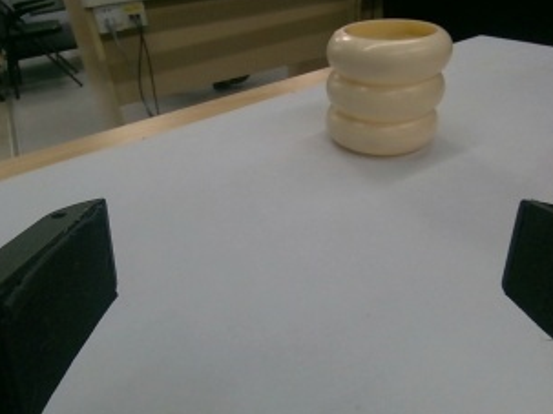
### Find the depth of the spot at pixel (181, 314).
22.6 cm

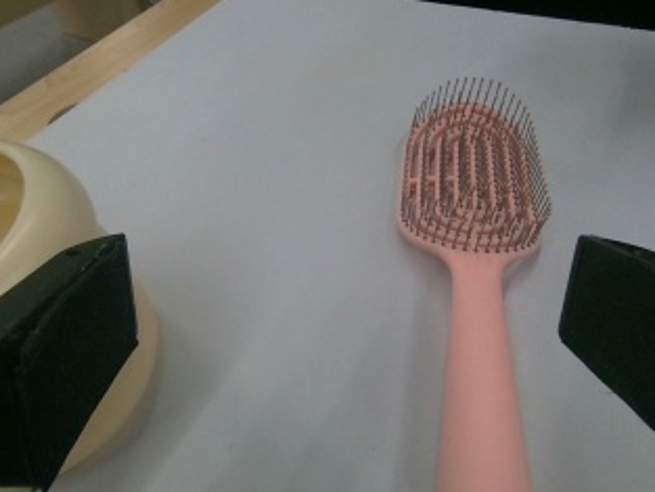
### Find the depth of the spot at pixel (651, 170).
26.8 cm

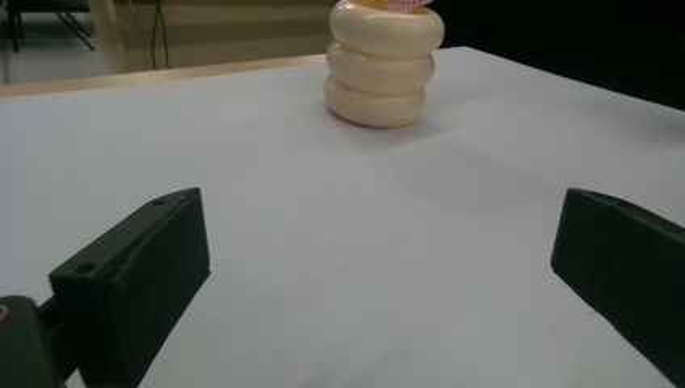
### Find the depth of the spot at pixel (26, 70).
212.8 cm

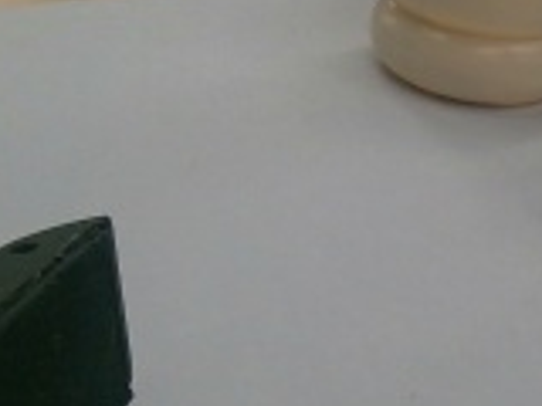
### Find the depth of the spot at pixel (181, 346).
20.0 cm

